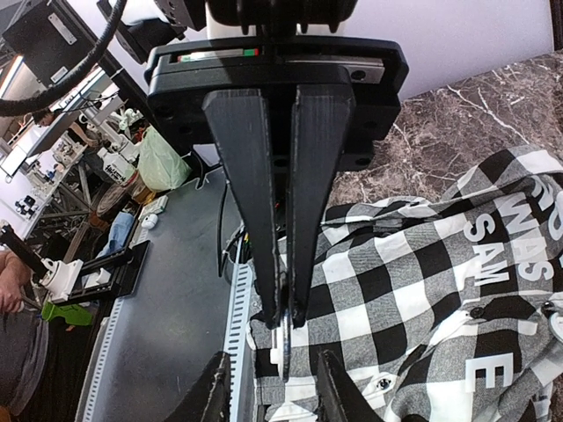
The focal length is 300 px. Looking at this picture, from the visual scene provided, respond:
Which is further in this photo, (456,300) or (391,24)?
(391,24)

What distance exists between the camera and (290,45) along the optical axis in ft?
0.314

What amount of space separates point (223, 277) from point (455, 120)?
0.502 m

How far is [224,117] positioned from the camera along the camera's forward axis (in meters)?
0.088

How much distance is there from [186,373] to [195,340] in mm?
57

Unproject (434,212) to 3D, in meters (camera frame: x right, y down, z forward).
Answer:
(0.177, 0.000, 0.300)

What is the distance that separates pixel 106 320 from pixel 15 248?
39.9 cm

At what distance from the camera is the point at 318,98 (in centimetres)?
8.8

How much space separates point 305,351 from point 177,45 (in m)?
0.320

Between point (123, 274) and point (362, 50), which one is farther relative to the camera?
point (123, 274)

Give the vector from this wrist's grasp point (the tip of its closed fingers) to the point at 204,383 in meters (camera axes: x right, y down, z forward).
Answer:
(-0.019, -0.005, -0.022)

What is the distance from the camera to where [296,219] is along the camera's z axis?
0.298ft

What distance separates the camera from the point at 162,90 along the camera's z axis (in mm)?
90

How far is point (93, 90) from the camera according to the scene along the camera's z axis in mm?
691

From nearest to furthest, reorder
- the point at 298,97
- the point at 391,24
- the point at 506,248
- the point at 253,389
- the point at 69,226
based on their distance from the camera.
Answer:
the point at 298,97, the point at 506,248, the point at 253,389, the point at 391,24, the point at 69,226

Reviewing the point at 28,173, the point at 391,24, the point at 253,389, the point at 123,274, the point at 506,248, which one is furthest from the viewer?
the point at 28,173

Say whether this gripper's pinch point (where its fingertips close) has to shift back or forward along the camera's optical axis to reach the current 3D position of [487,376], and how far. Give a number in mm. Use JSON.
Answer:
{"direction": "forward", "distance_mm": 57}

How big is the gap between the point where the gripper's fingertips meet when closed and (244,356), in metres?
0.333

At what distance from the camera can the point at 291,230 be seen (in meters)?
0.093

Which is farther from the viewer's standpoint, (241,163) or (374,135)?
(374,135)

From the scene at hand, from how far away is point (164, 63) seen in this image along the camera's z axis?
9.4 cm

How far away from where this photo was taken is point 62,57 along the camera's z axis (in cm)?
60.4

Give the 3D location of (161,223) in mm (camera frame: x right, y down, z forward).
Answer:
(-297, 31, 766)

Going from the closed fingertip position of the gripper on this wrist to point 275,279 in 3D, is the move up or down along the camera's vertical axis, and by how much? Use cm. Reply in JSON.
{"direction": "up", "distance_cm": 3.1}

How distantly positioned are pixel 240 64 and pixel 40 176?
3517 mm

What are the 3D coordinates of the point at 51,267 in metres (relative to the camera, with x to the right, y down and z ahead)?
(-0.699, 0.176, 0.765)

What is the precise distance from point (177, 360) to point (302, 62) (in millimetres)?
488
